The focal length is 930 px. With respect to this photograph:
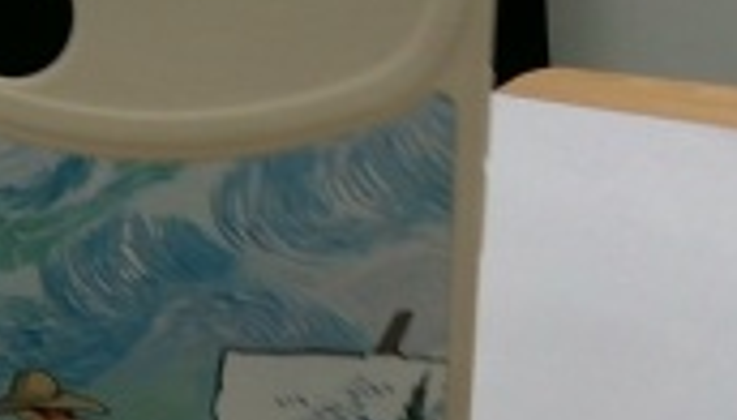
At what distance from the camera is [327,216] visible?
12.3 cm

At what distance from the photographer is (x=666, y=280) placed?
0.391 m

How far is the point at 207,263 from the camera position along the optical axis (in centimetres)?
12.5

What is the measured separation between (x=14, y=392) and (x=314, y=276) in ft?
0.162

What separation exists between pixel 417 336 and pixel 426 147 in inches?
1.08

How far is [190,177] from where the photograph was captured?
121mm

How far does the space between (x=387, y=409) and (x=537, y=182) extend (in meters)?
0.369

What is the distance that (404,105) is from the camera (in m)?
0.118

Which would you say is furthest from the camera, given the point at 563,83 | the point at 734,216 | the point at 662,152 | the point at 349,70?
the point at 563,83

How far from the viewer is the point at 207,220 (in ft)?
0.404

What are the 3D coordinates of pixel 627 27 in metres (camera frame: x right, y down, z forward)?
(0.471, -0.330, 1.759)

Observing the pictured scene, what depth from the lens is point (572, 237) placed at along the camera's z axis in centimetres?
43.6

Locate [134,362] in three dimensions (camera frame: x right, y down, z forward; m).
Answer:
(-0.034, 0.022, 0.132)

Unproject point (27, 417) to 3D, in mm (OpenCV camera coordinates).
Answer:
(-52, 31, 136)

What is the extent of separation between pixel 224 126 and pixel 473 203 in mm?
34

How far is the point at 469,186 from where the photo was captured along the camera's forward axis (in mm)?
123

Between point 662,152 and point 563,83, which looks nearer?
point 662,152

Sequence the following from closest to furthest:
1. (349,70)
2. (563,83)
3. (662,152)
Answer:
(349,70), (662,152), (563,83)

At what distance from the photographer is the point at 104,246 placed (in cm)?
12.5

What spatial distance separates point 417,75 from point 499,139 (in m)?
0.439

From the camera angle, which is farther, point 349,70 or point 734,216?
point 734,216

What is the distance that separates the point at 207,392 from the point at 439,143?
0.163ft
